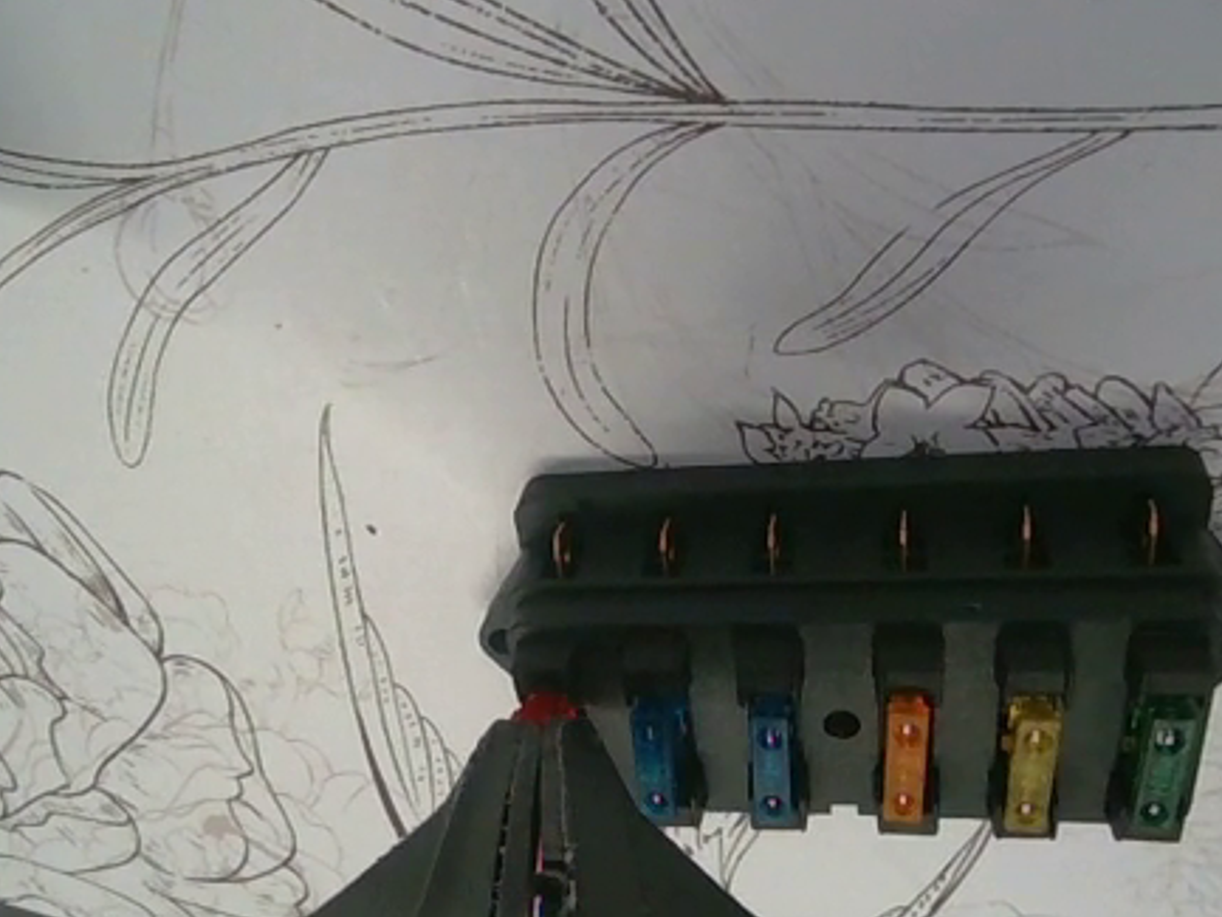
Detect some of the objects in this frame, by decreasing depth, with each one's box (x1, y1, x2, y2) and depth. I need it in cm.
- blue fuse: [632, 697, 694, 824], 15.1 cm
- blue fuse: [748, 697, 801, 830], 14.6 cm
- yellow fuse: [881, 694, 931, 830], 14.4 cm
- green fuse: [1120, 697, 1205, 838], 13.8 cm
- yellow fuse: [1002, 697, 1064, 835], 13.7 cm

